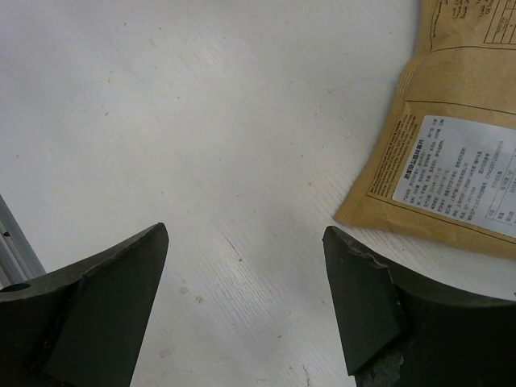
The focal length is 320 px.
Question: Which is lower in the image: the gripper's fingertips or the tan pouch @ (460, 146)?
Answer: The gripper's fingertips.

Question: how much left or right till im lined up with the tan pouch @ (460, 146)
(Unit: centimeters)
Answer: 12.9 centimeters right.

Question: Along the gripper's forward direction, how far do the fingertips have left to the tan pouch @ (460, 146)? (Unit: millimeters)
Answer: Around 64 millimeters.

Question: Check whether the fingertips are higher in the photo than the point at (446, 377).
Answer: Yes.

